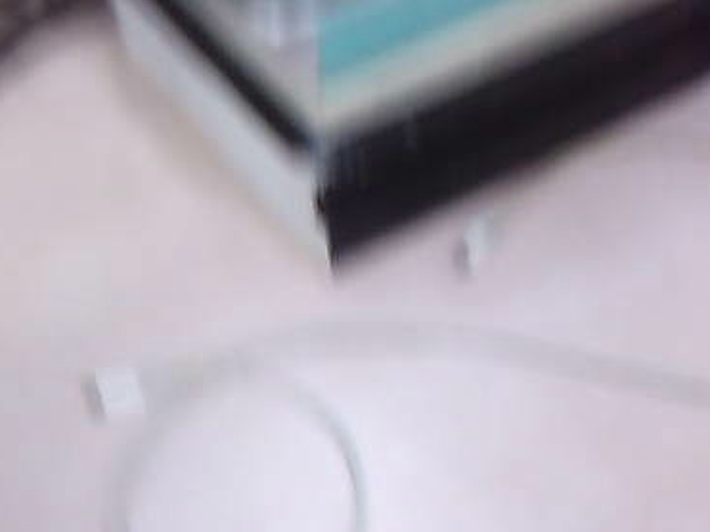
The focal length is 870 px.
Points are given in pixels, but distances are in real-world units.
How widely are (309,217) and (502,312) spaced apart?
0.320 ft

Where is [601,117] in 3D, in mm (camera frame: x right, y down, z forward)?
(128, -76, 465)

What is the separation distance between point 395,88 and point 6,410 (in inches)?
8.60

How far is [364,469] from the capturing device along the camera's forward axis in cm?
34.1

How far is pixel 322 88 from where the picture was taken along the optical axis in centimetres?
37.6

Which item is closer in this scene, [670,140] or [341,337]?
[341,337]

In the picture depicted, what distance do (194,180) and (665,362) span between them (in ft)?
0.779

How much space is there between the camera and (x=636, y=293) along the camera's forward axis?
0.408 metres

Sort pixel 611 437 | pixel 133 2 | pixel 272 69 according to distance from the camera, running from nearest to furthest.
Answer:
pixel 611 437
pixel 272 69
pixel 133 2

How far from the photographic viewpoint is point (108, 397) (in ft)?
1.160

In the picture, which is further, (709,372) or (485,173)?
(485,173)

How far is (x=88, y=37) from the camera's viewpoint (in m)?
0.501

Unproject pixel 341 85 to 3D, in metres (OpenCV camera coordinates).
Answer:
(-0.006, -0.078, 0.381)

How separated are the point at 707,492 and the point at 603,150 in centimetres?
19.4

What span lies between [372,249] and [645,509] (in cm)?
16.5

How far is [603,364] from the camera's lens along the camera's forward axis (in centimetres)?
38.2

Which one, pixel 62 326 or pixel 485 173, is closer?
pixel 62 326

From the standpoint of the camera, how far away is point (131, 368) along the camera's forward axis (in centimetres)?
36.3

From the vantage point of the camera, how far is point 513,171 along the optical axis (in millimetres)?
444

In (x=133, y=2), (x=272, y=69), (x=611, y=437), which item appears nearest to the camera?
(x=611, y=437)

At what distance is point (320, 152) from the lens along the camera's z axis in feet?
1.262

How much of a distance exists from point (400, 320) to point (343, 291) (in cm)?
3.0

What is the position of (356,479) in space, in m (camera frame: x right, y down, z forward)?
(0.001, 0.084, 0.338)
